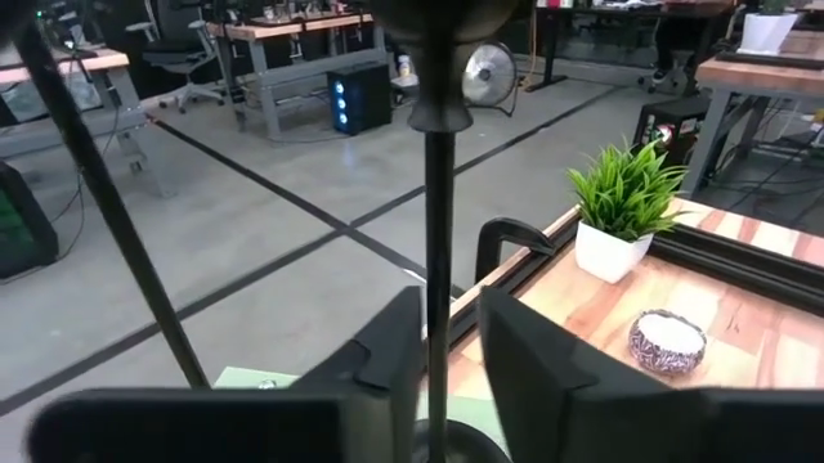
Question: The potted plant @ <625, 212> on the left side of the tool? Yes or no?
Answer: No.

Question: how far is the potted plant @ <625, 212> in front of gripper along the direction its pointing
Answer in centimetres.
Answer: 34.3

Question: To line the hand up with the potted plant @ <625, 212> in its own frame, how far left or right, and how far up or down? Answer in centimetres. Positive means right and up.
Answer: (22.0, -7.7)

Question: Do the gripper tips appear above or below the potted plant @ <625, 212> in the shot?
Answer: Below.

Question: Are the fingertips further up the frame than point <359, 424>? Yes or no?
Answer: Yes.

